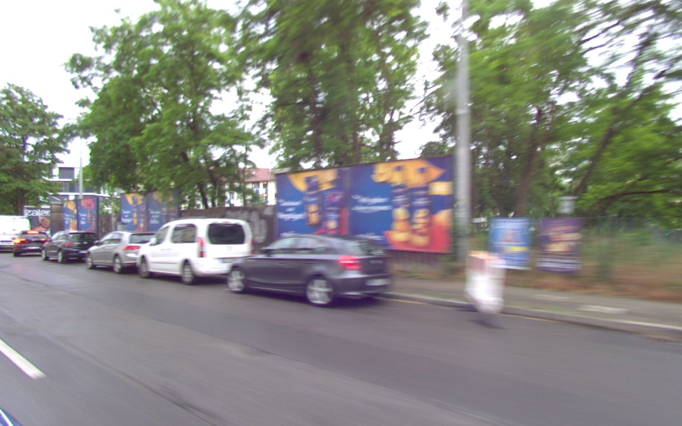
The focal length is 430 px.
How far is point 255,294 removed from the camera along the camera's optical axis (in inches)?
368

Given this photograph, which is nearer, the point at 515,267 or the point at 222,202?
the point at 515,267

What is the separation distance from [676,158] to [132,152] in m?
25.1

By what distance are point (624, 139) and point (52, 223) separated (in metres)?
41.5

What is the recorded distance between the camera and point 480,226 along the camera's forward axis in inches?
416

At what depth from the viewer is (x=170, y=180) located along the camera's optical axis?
19077 millimetres

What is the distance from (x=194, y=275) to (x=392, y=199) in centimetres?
582

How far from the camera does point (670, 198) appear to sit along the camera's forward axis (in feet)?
59.7

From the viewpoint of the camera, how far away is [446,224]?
11.2 m

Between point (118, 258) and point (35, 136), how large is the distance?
119 ft

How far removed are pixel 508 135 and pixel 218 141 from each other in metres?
16.3

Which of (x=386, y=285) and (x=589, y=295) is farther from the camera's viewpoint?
(x=589, y=295)

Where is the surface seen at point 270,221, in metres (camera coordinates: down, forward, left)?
(0.34, 16.43, 2.71)

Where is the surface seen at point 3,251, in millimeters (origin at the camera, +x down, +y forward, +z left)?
(2467, 28715, 22272)

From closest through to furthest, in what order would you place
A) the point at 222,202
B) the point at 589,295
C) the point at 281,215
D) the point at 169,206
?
the point at 589,295 < the point at 281,215 < the point at 169,206 < the point at 222,202

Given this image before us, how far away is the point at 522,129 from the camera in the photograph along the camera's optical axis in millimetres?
23491

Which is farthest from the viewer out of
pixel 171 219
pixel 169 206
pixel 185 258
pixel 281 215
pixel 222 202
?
pixel 222 202

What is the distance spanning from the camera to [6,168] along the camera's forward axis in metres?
44.8

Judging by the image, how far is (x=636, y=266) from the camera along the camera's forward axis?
9968 mm

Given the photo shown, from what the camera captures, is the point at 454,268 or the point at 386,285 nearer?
the point at 386,285

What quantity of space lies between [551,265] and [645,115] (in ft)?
34.0

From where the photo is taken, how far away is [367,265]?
8.01 metres

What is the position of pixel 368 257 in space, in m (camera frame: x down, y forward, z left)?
(0.91, 8.96, -0.58)
